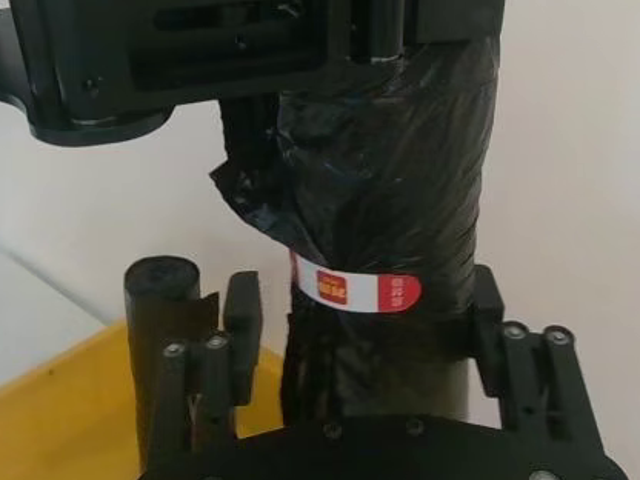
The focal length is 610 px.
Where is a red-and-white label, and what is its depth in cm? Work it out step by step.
Location: (357, 290)
Edge pixels: (296, 278), (417, 300)
Size in the image = √((417 − 296)² + (300 − 278)²) = 123 px
Real size ≈ 2.9 cm
Distance = focal length × real size / size in the image = 610 × 2.9 / 123 = 14.4 cm
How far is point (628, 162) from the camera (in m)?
0.280
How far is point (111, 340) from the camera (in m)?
0.459
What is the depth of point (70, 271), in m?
0.614
